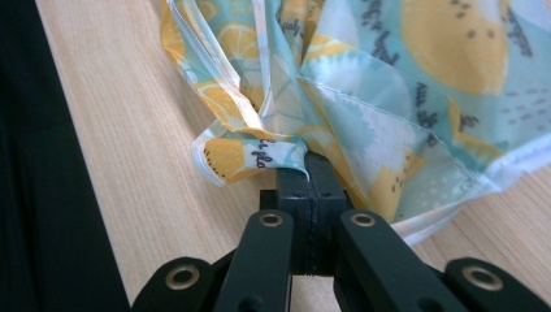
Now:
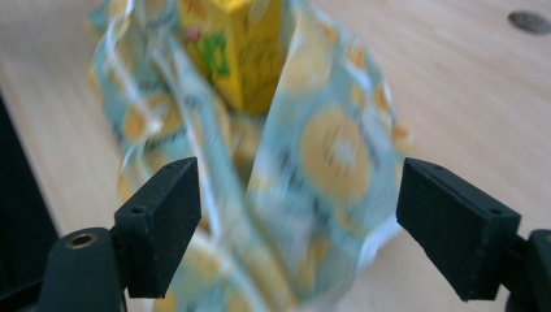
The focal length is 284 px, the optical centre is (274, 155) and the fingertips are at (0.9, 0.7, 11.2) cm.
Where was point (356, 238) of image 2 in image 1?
[472, 160]
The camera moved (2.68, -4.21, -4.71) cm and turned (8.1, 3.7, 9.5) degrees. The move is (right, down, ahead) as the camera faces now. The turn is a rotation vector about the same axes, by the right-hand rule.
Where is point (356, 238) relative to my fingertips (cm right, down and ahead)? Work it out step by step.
Same point in image 1: (472, 160)
Lens distortion: small
Corrected for the turn = (472, 160) rotated by (-8.1, -3.7, -9.5) degrees = (448, 169)
Parallax in x = 448 − 356 = 92 px
Pixels from centre = 448 − 274 = 174 px
Depth = (focal length × move right − pixels from centre × move ahead) / parallax = (284 × 2.68 − 174 × (-4.71)) / 92 = (761.12 − (-819.54)) / 92 = 1580.66 / 92 = 17.2 cm
Right of the camera = (x − centre x) × depth / focal length = (356 − 274) × 17.2 / 284 = 5.0 cm
Down from the camera = (y − centre y) × depth / focal length = (238 − 155) × 17.2 / 284 = 5.0 cm
Offset = (right, down, depth) − fingertips = (5.0, 5.0, 17.2) − (0.9, 0.7, 11.2) = (4.1, 4.3, 6.0) cm
Between the fingers? no
